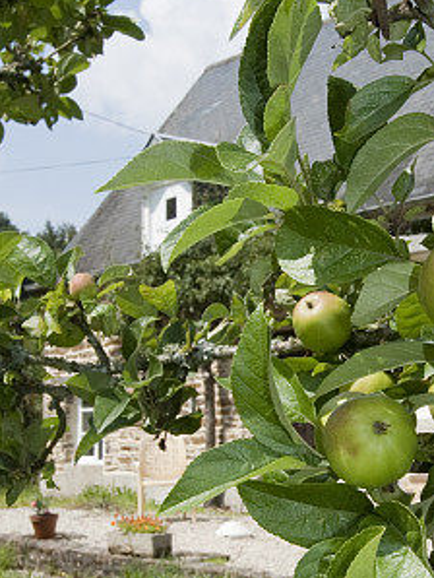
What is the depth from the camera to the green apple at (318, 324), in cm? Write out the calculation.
Edges: (322, 290), (322, 357)
True span across the view: about 7.0 cm
Apparent span = 357 - 290 = 67 px
Focal length: about 1040 px
Depth = focal length * true span / apparent span = 1040 * 7.0 / 67 = 108.7 cm
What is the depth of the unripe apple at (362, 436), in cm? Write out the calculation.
Edges: (320, 442), (417, 442)
True span across the view: about 7.7 cm
Apparent span = 417 - 320 = 97 px
Depth = focal length * true span / apparent span = 1040 * 7.7 / 97 = 82.6 cm
